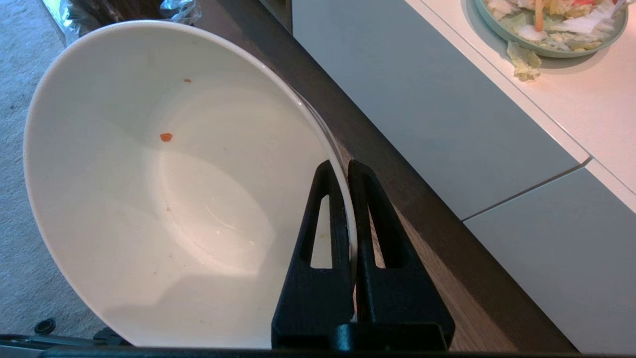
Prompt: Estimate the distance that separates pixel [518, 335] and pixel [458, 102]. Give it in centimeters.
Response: Best guess: 54.2 centimeters.

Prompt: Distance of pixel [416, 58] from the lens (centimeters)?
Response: About 47.5 centimeters from the camera.

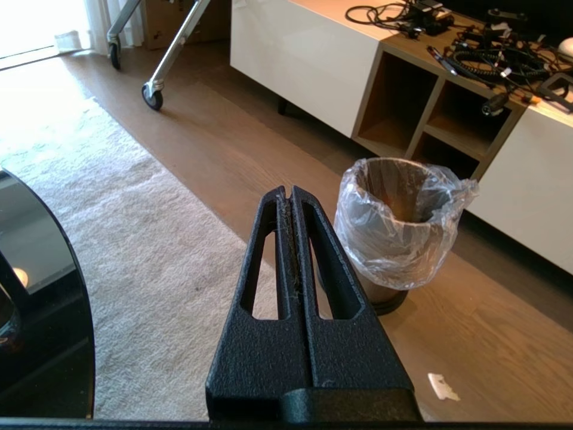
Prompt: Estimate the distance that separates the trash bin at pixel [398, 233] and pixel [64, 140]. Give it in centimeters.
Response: Best guess: 111.2 centimeters.

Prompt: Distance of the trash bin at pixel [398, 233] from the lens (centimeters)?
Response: About 73.4 centimeters from the camera.

